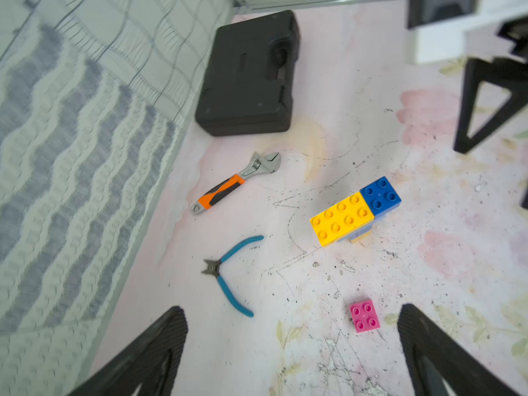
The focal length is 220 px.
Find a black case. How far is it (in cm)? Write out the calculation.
Location: (245, 103)
Endpoints: (241, 134), (254, 18)
Apparent size = √((254 − 241)² + (134 − 18)²) = 117 px
Physical size ≈ 23.3 cm
Depth = focal length × physical size / apparent size = 220 × 23.3 / 117 = 43.8 cm
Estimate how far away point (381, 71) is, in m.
0.425
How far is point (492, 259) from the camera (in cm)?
29.2
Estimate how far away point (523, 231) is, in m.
0.292
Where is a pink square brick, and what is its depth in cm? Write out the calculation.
Location: (363, 311)
Endpoints: (352, 319), (376, 313)
Apparent size = √((376 − 352)² + (319 − 313)²) = 25 px
Physical size ≈ 3.2 cm
Depth = focal length × physical size / apparent size = 220 × 3.2 / 25 = 28.2 cm
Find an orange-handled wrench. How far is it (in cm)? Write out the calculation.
Location: (262, 165)
Endpoints: (198, 199), (279, 154)
Apparent size = √((279 − 198)² + (199 − 154)²) = 93 px
Physical size ≈ 17.5 cm
Depth = focal length × physical size / apparent size = 220 × 17.5 / 93 = 41.4 cm
